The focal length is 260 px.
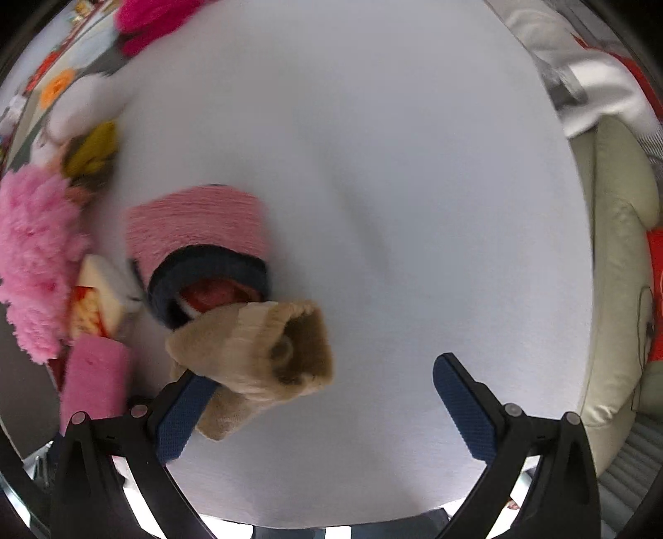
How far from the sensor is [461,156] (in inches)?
5.00

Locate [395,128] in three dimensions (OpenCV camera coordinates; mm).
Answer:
(41, -91, 127)

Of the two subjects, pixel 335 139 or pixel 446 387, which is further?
pixel 335 139

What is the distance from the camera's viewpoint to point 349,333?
5.12 inches

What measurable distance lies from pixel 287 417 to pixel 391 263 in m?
0.104

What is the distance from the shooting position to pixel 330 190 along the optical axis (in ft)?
0.421

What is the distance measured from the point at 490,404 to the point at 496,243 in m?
0.104

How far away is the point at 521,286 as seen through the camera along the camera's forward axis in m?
0.129

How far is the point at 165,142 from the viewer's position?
0.418 ft

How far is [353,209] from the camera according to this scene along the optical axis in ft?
0.421

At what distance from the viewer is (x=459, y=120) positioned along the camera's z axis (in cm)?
12.6

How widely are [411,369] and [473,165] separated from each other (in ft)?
0.421

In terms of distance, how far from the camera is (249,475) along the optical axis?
13.3cm

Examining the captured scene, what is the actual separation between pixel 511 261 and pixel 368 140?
0.113 m

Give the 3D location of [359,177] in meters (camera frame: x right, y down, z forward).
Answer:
(0.018, -0.057, 0.128)

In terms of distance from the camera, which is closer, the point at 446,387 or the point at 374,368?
the point at 446,387
